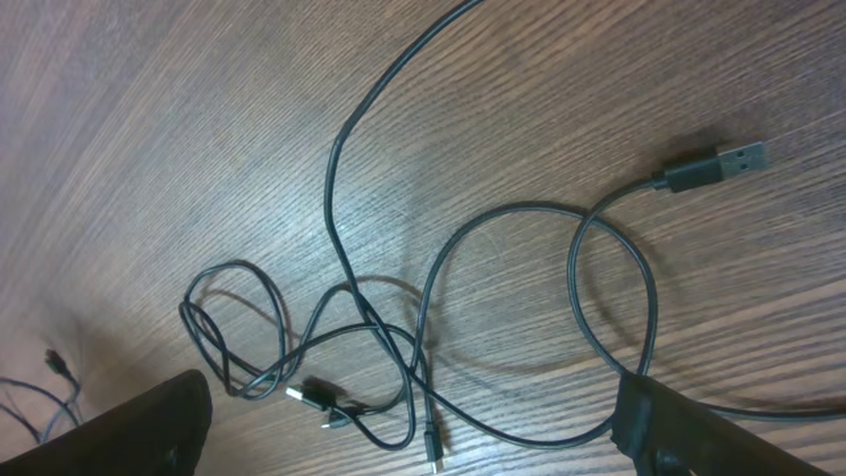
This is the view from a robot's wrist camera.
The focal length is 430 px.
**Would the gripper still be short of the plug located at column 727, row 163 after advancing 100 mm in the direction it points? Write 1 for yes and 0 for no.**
0

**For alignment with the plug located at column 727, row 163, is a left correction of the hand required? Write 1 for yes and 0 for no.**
0

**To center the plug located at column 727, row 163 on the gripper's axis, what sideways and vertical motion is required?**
right 106 mm, then up 34 mm

